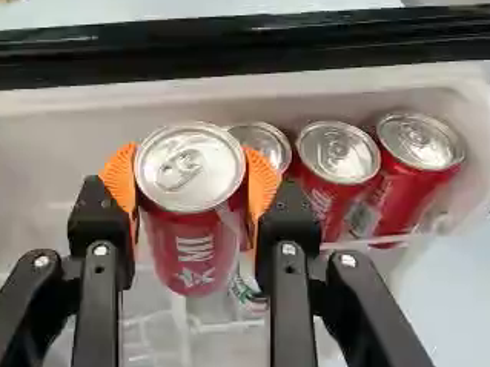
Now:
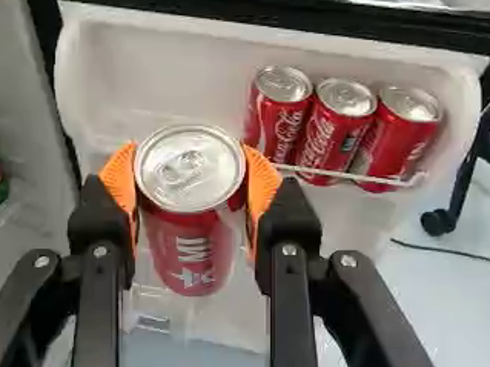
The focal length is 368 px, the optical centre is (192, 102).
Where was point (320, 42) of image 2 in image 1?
[291, 86]
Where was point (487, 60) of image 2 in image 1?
out of view
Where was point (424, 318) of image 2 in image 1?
[421, 290]
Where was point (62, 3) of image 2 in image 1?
out of view
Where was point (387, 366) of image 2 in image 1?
on the gripper
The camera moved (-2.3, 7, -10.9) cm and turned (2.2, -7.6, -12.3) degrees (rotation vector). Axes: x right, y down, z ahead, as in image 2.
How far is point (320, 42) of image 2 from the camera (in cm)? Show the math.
Same point in image 1: (291, 86)
Lens distortion: small
Without the rotation = (291, 86) rotated by (-2.2, 7.6, 12.3) degrees = (345, 127)
Disparity in y = 127 - 42 = 85 px
Pixels from centre = 127 - 102 = 25 px
Depth = (focal length · move down - pixels from centre · move ahead) / disparity = (368 · 7 - 25 · (-10.9)) / 85 = (2576 - (-272.5)) / 85 = 2848.5 / 85 = 33.5 cm
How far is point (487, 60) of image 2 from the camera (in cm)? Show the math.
Same point in image 1: out of view, so can't triangulate
Depth ≈ 32.5 cm
